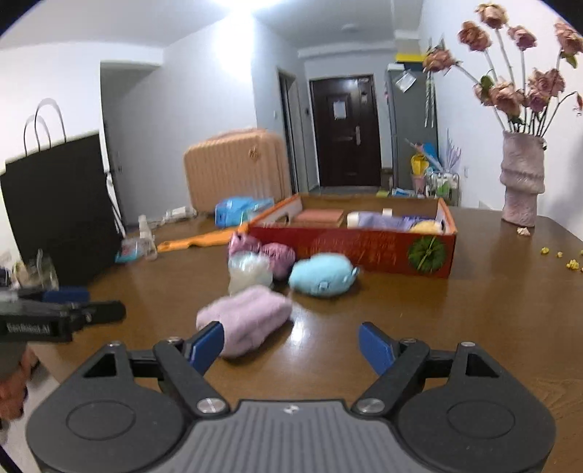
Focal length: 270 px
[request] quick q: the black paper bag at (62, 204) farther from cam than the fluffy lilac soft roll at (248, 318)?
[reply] Yes.
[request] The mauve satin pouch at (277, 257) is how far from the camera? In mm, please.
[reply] Approx. 393 mm.
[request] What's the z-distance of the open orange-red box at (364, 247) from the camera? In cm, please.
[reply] Approx. 38.0 cm.
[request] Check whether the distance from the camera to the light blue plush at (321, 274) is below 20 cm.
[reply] No.
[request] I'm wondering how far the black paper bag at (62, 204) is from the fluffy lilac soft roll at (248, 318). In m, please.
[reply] Approx. 0.509 m.
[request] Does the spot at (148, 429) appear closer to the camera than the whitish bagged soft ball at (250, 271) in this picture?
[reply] Yes.
